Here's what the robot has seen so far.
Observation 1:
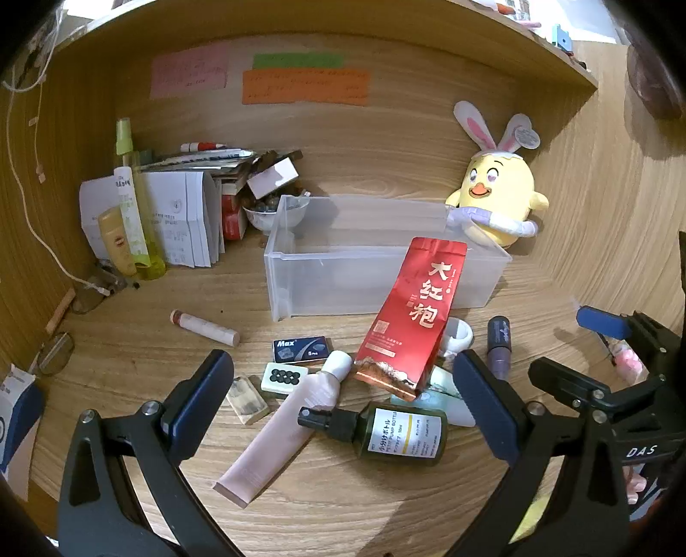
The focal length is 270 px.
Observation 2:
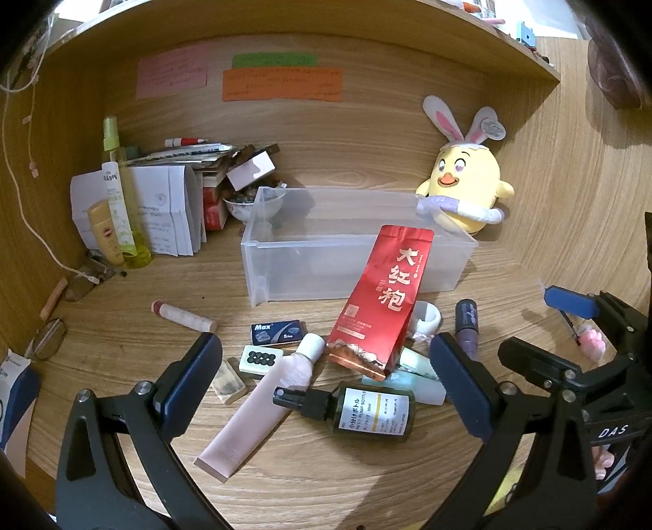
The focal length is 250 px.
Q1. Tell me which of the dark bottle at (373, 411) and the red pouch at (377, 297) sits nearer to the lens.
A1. the dark bottle

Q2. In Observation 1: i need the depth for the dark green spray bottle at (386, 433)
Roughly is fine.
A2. approximately 13cm

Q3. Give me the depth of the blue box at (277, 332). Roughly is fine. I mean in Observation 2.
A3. approximately 22cm

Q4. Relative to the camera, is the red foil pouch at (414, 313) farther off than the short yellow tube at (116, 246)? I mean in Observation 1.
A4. no

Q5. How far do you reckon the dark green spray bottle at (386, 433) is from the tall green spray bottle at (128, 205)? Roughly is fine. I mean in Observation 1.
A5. approximately 35cm

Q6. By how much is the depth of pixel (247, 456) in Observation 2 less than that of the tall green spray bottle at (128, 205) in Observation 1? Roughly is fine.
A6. 11cm

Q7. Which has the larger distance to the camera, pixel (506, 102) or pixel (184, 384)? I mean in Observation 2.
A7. pixel (506, 102)

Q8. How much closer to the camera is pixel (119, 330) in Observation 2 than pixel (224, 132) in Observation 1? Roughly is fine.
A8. 16cm

